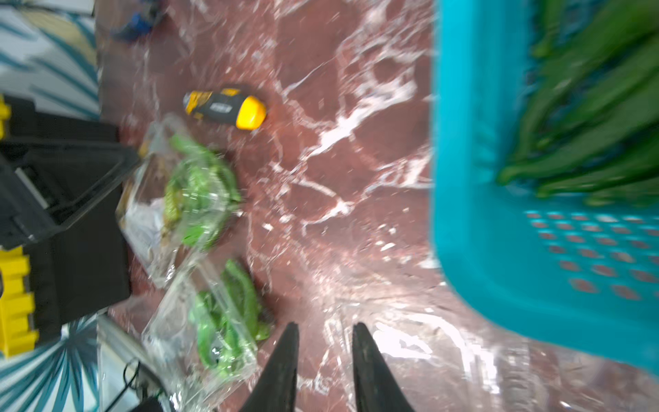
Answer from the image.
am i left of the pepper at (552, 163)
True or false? True.
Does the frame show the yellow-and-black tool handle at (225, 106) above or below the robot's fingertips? Above.
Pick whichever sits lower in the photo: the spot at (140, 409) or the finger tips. The spot at (140, 409).
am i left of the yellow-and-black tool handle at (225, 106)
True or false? False.
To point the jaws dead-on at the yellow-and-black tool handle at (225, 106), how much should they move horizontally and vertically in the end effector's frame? Left by 11.6 cm and up by 6.1 cm.
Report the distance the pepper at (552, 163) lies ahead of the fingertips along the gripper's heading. ~7.4 cm.
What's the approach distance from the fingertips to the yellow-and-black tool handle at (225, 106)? ~22.1 cm.
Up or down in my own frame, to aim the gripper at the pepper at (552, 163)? Up.
